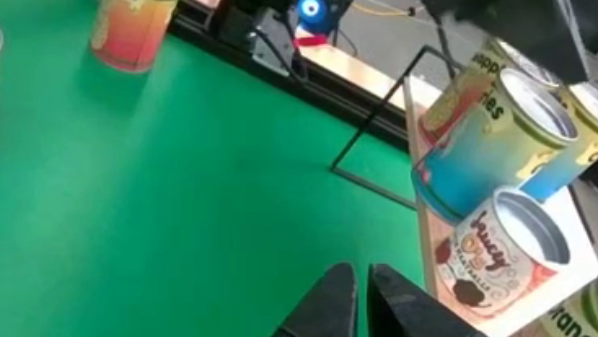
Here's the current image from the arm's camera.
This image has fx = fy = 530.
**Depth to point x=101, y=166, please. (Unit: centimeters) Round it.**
47 cm from the camera.

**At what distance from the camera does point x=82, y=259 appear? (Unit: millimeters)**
Estimated at 394 mm.

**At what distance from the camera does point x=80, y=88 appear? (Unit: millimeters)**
Looks like 522 mm.

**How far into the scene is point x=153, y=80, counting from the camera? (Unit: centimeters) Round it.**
It's about 59 cm away.

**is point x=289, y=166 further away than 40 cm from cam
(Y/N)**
Y

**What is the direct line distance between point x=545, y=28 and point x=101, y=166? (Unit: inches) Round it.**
About 14 in apart.

